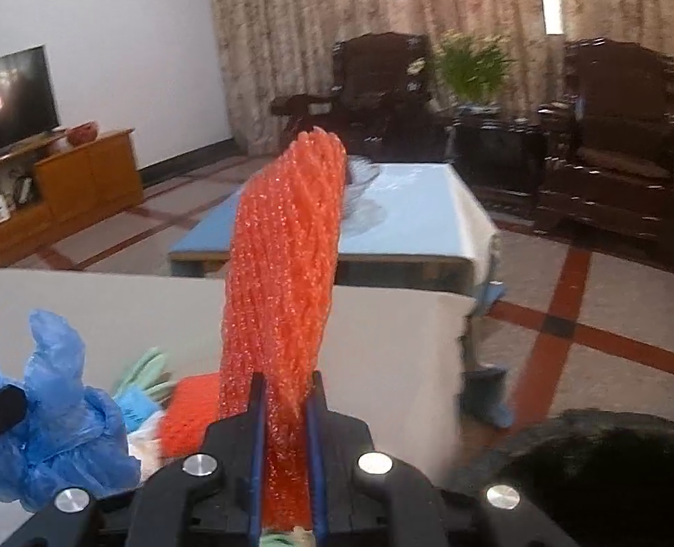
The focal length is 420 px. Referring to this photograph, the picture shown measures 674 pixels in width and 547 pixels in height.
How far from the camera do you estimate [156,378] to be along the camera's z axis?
42.8cm

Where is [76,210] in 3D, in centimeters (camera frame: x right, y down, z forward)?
(-183.4, -46.1, 252.8)

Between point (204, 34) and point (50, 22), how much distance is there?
1.585 metres

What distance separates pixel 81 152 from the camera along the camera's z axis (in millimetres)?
2455

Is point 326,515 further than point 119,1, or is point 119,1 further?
point 119,1

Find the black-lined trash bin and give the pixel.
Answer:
(624, 528)

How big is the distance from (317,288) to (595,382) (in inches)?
46.98

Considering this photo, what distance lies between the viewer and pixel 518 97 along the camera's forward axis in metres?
2.311

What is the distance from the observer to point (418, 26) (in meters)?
2.460

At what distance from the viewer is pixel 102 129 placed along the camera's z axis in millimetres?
2839

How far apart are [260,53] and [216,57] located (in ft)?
1.955

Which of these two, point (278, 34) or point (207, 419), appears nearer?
point (207, 419)

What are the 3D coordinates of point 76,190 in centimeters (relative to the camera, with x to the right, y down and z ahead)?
(-182.2, -60.5, 249.7)

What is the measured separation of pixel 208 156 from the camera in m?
3.833

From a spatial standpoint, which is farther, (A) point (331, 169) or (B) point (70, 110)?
(B) point (70, 110)

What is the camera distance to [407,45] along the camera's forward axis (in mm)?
2444

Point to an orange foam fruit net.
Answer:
(285, 291)

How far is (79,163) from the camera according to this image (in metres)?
2.468

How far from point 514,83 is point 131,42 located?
301.3cm
